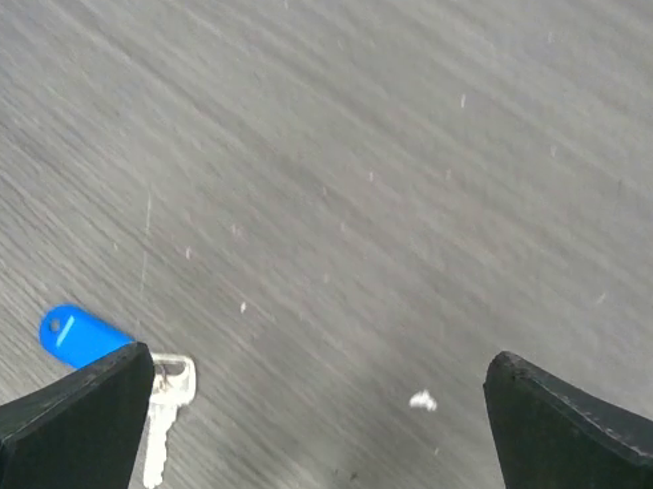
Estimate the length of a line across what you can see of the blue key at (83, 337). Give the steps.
Actual size ≈ 2.3 cm
Edges: (67, 365), (95, 318)
Apparent size = √((95 - 67)² + (365 - 318)²) = 55 px
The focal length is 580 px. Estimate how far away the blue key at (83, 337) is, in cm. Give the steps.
Depth = focal length · actual size / apparent size = 580 · 2.3 / 55 = 24.3 cm
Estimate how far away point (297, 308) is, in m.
0.239
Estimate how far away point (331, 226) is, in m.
0.246
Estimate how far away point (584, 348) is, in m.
0.227
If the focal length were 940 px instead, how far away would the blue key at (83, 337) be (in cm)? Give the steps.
Depth = focal length · actual size / apparent size = 940 · 2.3 / 55 = 39.3 cm
